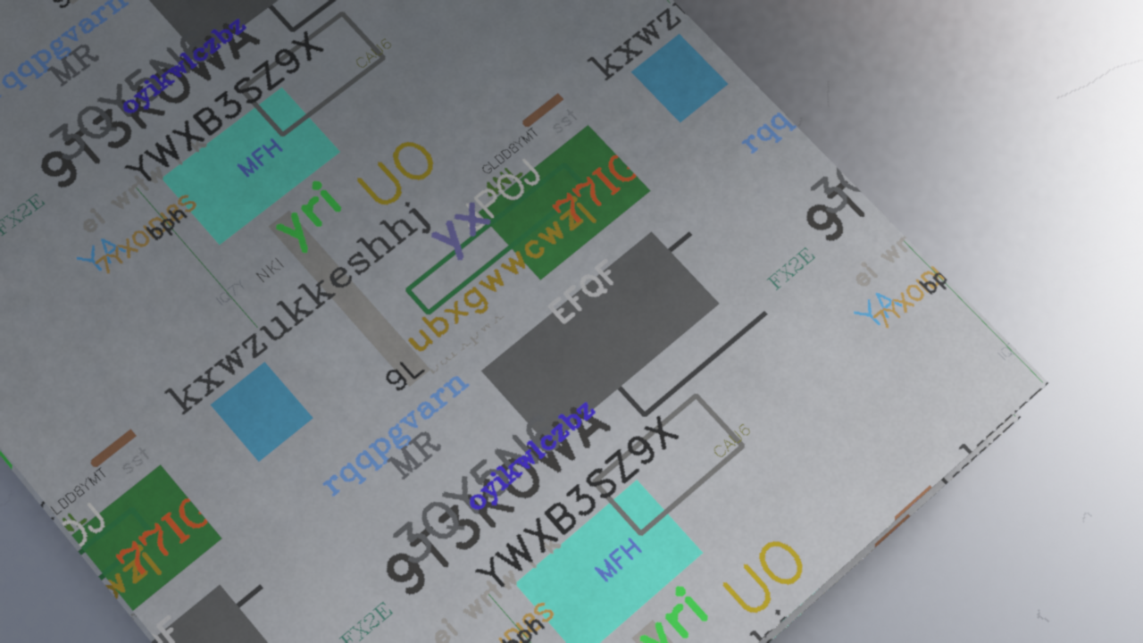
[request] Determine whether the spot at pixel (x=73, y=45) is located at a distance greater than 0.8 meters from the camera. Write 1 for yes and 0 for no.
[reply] 0
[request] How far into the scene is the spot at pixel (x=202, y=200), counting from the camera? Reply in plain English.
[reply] Maybe 0.425 meters.
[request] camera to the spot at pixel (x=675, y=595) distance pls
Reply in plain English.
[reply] About 0.400 meters from the camera.
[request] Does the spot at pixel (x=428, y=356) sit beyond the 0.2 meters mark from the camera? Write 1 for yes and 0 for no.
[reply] 1
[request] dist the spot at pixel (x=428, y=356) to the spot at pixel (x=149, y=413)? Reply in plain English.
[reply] 0.057 meters or so.
